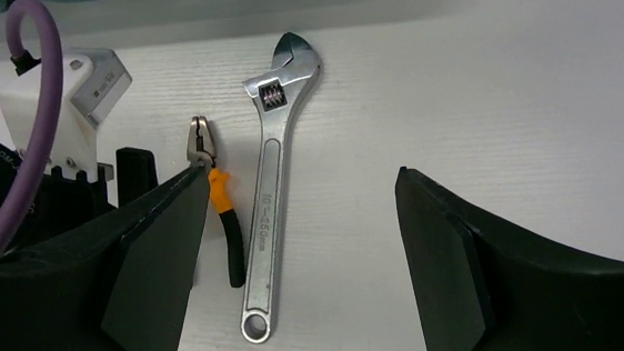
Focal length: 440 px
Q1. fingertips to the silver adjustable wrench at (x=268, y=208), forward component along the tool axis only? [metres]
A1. Approx. 0.090 metres.

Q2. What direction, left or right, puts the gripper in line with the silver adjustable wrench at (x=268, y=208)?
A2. Left.

